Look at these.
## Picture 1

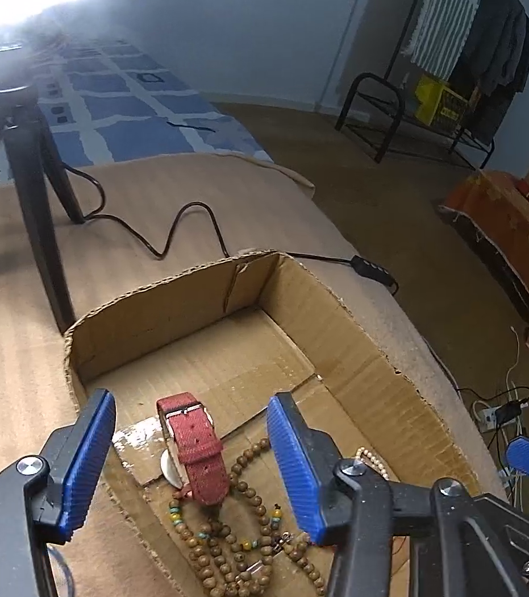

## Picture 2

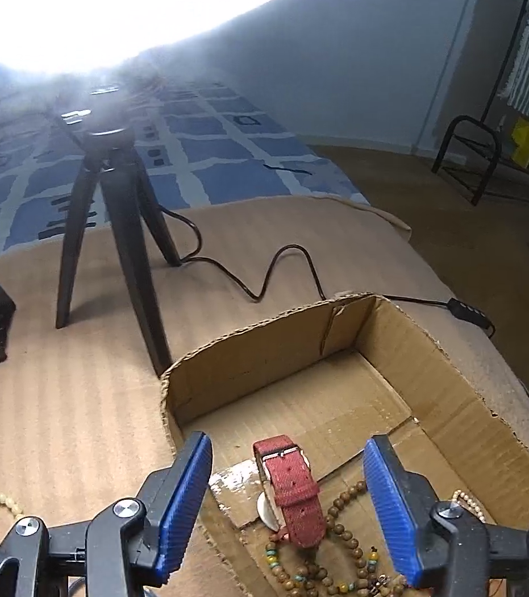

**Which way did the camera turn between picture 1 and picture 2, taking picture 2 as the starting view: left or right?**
right

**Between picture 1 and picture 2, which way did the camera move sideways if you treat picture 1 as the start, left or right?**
left

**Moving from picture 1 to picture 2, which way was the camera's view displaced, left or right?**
left

